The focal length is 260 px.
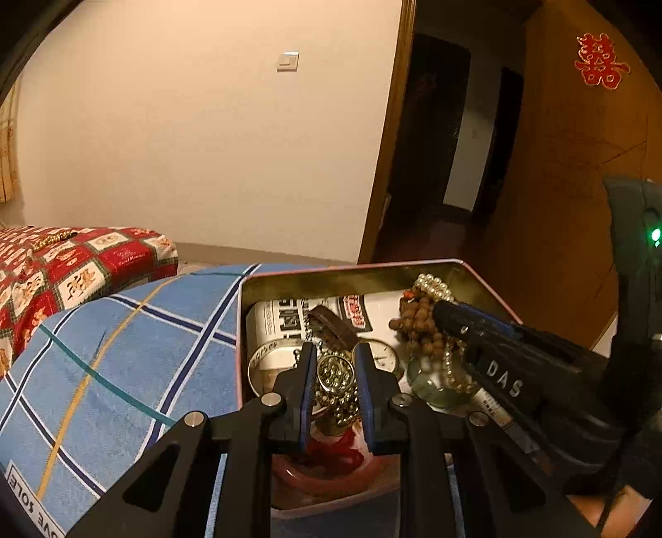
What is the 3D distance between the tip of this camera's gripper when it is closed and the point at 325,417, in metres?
0.042

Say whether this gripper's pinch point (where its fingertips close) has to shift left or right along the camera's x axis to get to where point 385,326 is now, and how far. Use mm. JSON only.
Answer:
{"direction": "right", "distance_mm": 43}

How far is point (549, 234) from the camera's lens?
32.52 inches

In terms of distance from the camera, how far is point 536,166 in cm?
87.0

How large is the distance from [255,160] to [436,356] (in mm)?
1151

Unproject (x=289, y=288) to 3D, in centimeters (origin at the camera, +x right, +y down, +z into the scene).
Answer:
(-3.4, 0.2, 19.5)

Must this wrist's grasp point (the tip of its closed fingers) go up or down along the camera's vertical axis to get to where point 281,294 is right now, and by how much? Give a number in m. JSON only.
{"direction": "up", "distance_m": 0.029}

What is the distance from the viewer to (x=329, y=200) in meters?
1.144

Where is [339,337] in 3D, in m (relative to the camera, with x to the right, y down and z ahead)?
(0.004, 0.036, 0.178)

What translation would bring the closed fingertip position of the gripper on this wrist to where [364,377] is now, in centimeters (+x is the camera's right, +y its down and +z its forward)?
(1.2, 0.1, -3.6)

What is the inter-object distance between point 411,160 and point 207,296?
2746 millimetres

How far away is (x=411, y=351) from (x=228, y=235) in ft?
4.199

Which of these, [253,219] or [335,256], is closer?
[253,219]

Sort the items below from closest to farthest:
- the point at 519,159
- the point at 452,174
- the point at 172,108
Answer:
the point at 172,108 → the point at 519,159 → the point at 452,174

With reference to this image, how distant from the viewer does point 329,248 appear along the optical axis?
4.255ft

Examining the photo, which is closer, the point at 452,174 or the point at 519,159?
the point at 519,159

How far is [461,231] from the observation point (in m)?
2.356

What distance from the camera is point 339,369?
15.5 cm

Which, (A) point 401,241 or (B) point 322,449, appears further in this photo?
(A) point 401,241

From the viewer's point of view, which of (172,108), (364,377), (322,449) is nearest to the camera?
(364,377)

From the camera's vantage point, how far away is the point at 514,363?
6.7cm

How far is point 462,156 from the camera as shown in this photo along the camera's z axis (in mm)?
2330

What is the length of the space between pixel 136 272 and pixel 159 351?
0.779 ft

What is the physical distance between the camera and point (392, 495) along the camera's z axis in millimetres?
107

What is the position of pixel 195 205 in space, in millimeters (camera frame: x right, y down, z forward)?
(-719, -422, 1142)

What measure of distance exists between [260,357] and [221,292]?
8.1cm

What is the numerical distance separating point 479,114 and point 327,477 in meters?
3.184
